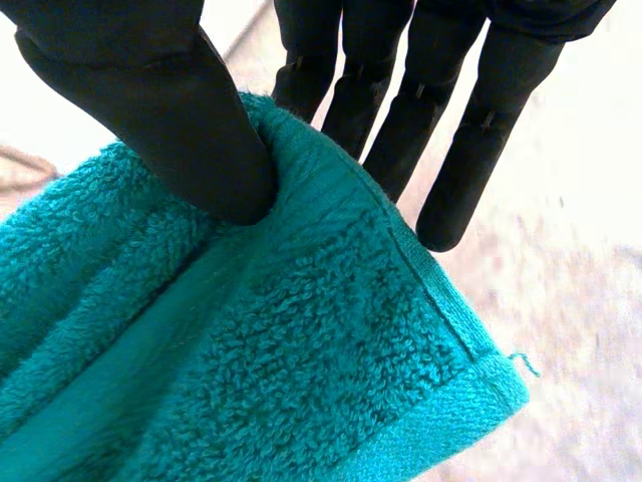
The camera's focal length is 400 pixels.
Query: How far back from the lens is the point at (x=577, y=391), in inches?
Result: 21.0 inches
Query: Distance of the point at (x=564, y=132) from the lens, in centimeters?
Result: 59.9 centimeters
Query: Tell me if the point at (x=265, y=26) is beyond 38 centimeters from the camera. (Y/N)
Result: Y
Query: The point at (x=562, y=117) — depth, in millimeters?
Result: 604 millimeters
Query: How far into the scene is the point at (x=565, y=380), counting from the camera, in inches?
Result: 21.3 inches
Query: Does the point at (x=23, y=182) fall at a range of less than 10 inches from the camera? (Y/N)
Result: N
